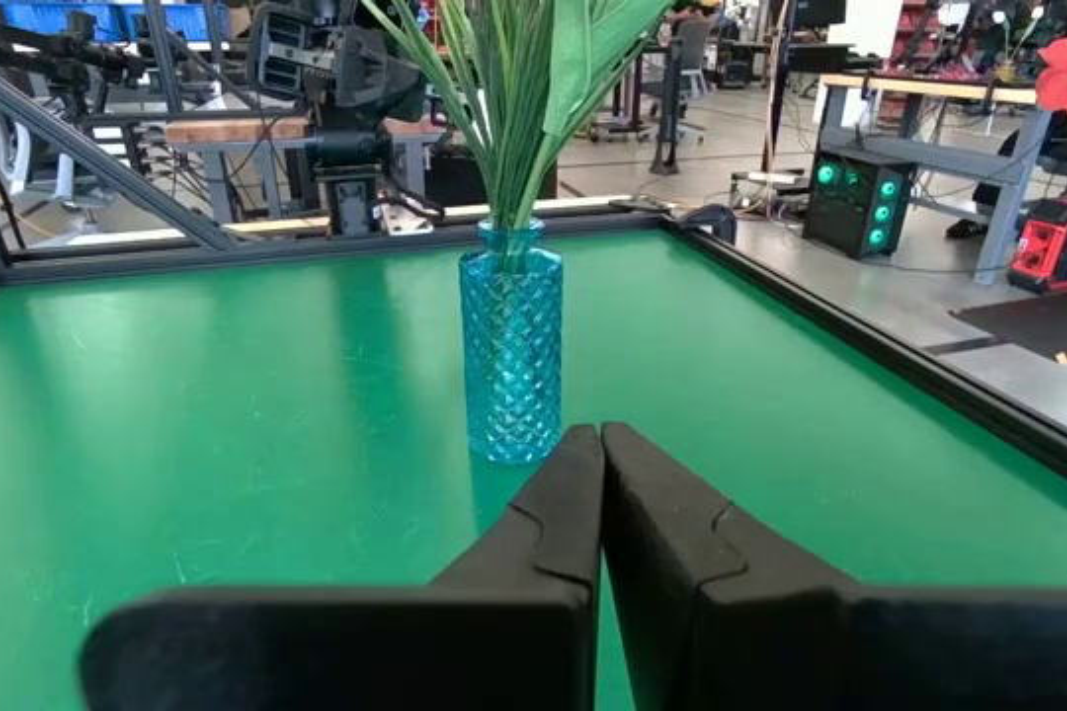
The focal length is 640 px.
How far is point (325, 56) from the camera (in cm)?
49.9
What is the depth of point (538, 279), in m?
0.327
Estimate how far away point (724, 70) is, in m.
5.150
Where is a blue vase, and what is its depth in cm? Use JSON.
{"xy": [510, 273], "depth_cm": 32.7}
